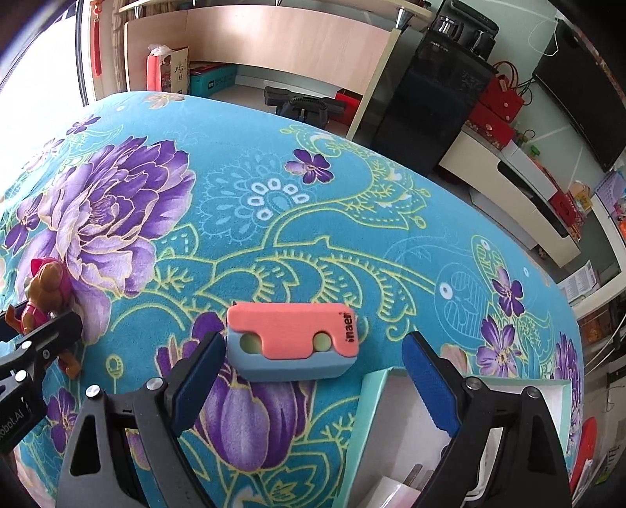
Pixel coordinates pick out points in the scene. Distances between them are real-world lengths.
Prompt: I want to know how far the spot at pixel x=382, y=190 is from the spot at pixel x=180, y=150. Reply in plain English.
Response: approx 19.9 centimetres

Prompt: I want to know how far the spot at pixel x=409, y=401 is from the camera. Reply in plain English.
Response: Close to 12.8 centimetres.

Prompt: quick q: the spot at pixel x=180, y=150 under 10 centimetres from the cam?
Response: Nope

